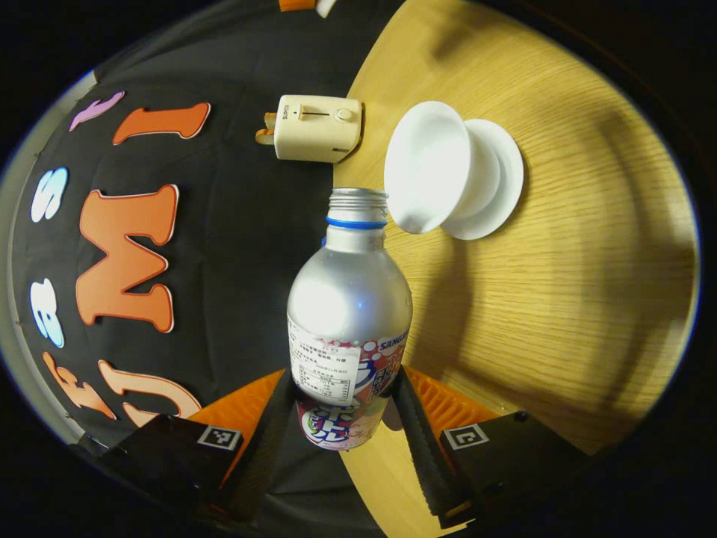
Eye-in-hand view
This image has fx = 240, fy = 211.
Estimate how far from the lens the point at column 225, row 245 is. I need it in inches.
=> 18.9 inches.
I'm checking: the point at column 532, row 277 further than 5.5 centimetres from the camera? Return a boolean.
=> True
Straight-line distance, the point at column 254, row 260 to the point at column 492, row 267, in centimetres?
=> 49.1 centimetres.
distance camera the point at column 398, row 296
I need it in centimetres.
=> 9.5 centimetres.
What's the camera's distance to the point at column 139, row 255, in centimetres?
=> 38.1 centimetres.
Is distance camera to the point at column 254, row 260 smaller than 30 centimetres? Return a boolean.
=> False
